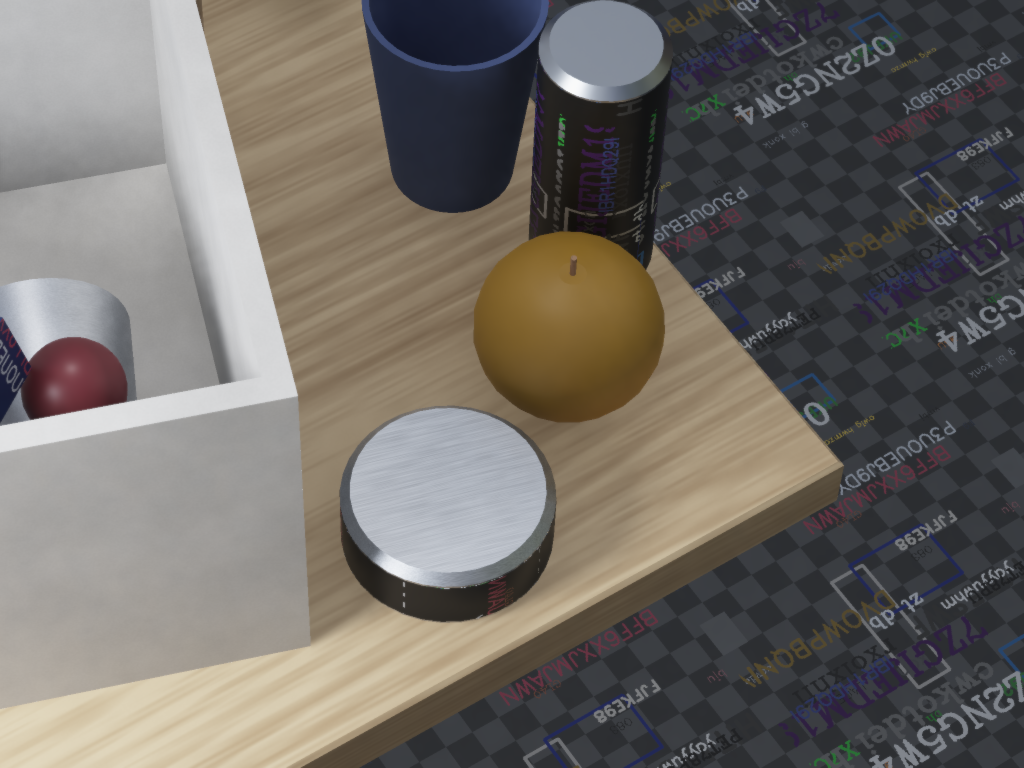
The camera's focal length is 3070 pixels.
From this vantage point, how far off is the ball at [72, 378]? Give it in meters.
Maybe 1.13 m.
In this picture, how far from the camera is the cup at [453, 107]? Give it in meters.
Looks like 1.25 m.
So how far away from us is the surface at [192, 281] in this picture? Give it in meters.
Estimated at 1.30 m.
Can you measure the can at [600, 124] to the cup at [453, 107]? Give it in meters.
Around 0.08 m, point to point.
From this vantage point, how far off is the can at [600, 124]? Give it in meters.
I'd estimate 1.20 m.
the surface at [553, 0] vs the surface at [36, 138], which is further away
The farther one is the surface at [553, 0].
